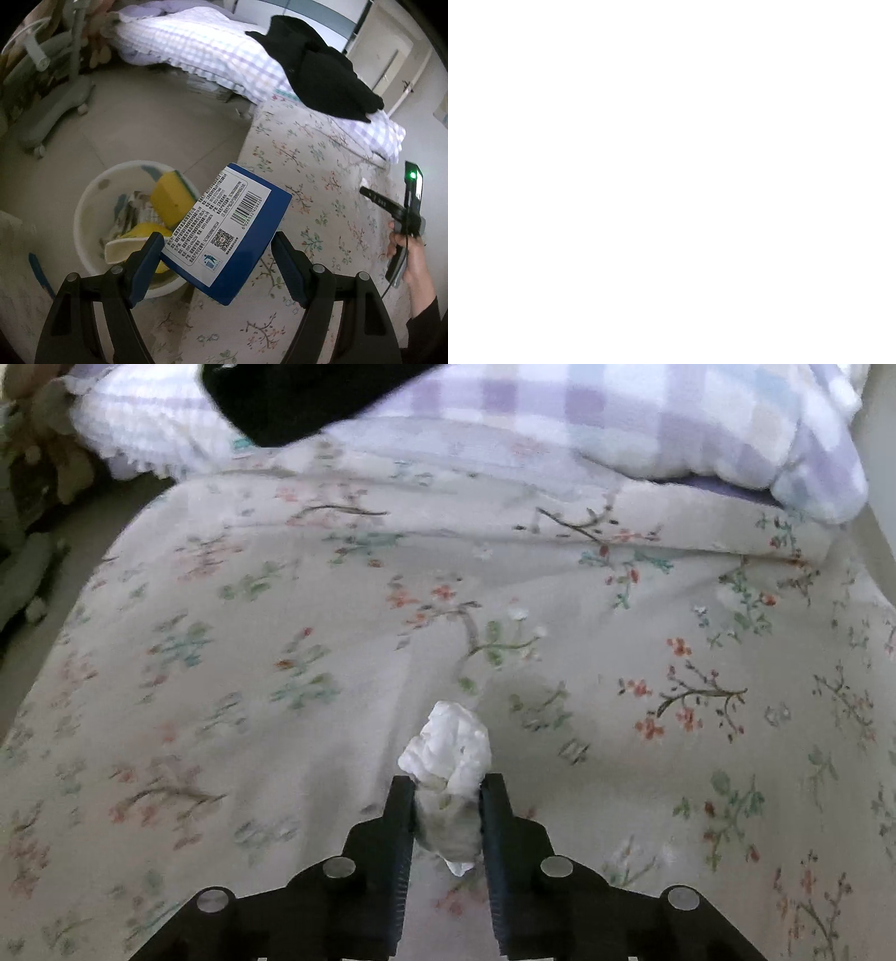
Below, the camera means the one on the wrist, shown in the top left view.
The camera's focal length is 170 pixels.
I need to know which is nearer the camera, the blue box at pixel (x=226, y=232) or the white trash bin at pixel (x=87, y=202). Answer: The blue box sits closer.
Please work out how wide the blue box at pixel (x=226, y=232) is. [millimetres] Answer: Something like 53 mm.
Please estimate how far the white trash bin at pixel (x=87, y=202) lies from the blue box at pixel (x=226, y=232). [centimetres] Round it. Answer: About 20 cm.
